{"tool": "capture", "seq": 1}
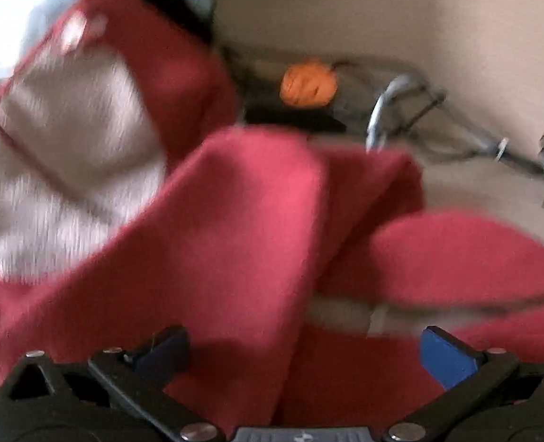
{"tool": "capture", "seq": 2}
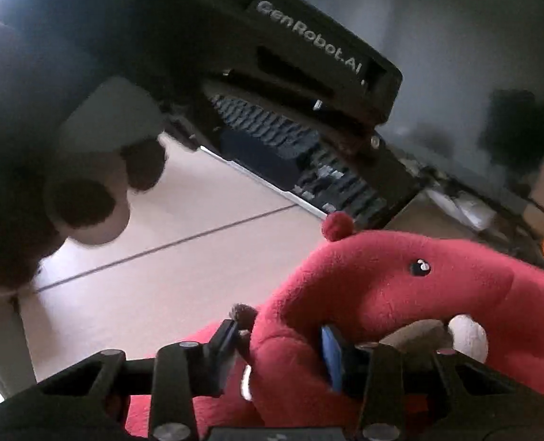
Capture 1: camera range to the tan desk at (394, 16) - 318 mm
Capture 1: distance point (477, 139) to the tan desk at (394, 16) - 164 mm
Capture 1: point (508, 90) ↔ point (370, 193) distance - 264 mm
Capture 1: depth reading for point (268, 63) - 388 mm
